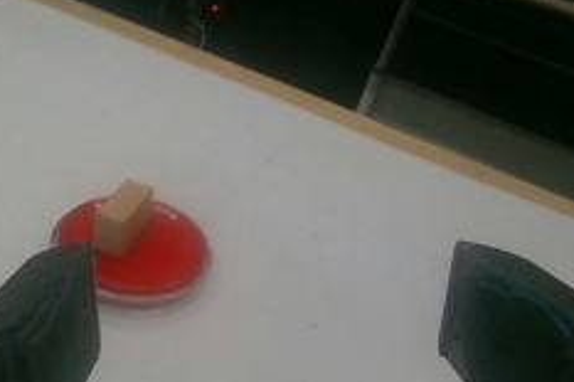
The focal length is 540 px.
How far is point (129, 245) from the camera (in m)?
0.262
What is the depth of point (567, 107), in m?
1.484
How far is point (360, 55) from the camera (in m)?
1.655
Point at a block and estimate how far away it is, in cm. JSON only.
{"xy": [124, 215], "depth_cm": 24.5}
